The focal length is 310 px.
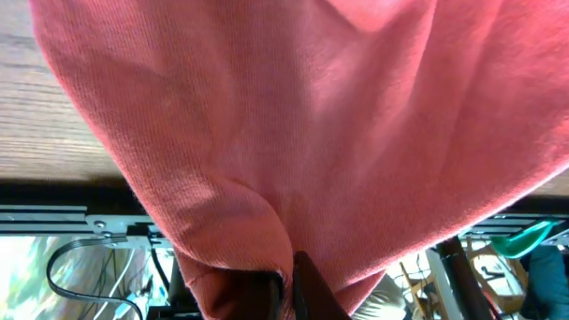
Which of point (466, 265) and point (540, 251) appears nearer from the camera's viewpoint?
point (466, 265)

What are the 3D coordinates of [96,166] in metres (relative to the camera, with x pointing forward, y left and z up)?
(0.237, 0.146, -0.005)

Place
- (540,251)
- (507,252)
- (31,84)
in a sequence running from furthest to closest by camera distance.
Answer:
(540,251)
(507,252)
(31,84)

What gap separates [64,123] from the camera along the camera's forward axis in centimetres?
19.8

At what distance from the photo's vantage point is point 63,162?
229 millimetres

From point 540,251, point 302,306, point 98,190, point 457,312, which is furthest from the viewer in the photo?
point 540,251

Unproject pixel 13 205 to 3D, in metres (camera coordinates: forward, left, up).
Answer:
(0.238, 0.213, -0.036)

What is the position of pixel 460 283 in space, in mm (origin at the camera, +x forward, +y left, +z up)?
(295, -173, -122)

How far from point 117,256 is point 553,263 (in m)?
1.94

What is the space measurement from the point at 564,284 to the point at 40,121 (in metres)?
2.04

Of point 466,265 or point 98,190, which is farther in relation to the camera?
point 466,265

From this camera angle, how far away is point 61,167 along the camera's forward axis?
0.23 m

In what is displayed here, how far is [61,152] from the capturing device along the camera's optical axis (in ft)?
0.72

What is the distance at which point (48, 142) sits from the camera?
0.695ft

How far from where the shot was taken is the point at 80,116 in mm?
195

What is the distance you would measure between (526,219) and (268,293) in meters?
0.39

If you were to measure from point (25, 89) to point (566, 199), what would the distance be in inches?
20.21

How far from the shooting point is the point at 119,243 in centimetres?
27.1

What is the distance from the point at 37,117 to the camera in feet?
0.63

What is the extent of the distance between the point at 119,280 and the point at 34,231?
0.09 meters

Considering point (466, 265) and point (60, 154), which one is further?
point (466, 265)

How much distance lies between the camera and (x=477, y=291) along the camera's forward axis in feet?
0.95

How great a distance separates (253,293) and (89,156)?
0.706 feet
